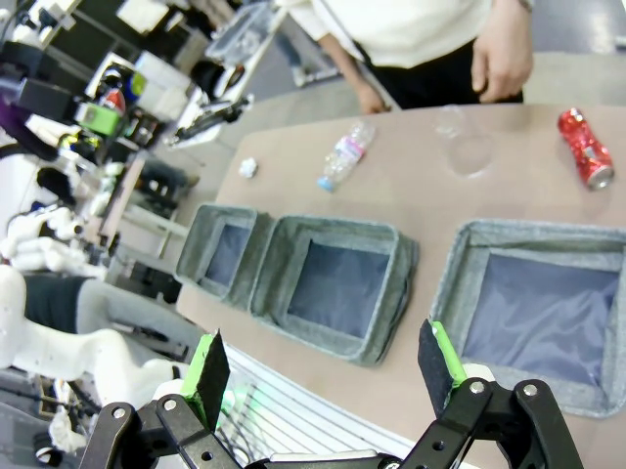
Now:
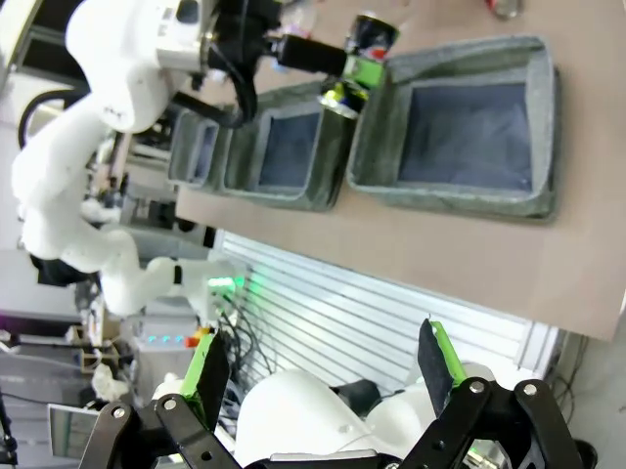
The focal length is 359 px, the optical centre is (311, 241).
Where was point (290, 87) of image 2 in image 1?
[349, 222]
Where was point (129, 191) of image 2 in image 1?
[118, 253]
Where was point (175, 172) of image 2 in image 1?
[184, 267]
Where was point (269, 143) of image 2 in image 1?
[305, 267]
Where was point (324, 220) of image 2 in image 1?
[367, 376]
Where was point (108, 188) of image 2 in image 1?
[96, 242]
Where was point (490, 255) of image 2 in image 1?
hidden
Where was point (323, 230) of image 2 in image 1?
[364, 386]
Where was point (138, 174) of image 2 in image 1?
[129, 234]
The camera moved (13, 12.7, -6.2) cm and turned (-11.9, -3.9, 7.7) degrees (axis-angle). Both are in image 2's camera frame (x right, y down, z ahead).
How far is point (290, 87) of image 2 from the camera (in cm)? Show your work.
Same point in image 1: (349, 222)
Lens distortion: too large to triangulate
Depth ≈ 64.5 cm
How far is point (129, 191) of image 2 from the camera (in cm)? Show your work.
Same point in image 1: (118, 253)
Lens distortion: too large to triangulate
Depth ≈ 219.6 cm
